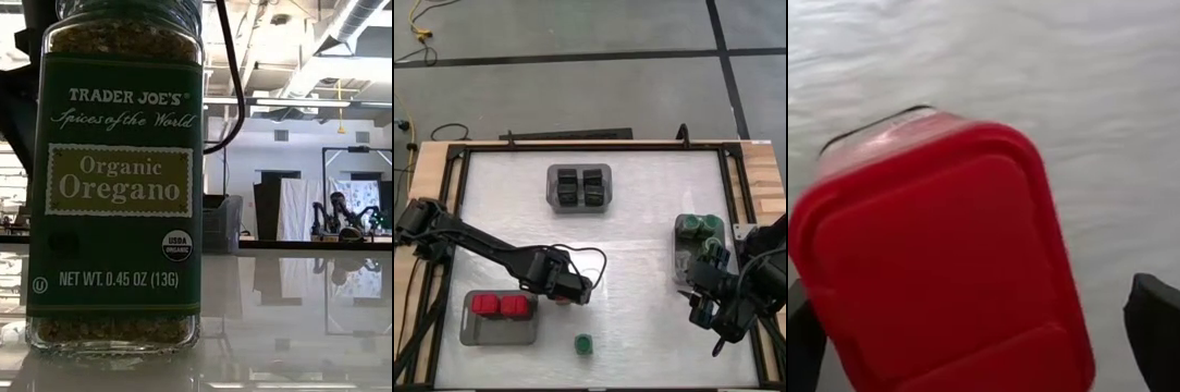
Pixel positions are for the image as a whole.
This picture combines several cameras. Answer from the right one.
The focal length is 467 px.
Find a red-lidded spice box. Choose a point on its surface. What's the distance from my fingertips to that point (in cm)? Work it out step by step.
Where the fingertips would meet: pixel (976, 301), depth ≈ 11.0 cm
Red-lidded spice box: pixel (943, 295), depth ≈ 8.5 cm
Ahead = object depth - fingertip depth = 8.5 - 11.0 = -2.5 cm
Right of the fingertips ≈ -0.8 cm
Down from the fingertips ≈ -0.5 cm
Distance = √(ahead² + right² + down²) = √((-2.5)² + (-0.8)² + (-0.5)²) = 2.7 cm
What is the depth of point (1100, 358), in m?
0.195
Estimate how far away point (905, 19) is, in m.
0.141
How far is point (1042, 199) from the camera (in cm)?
8.4
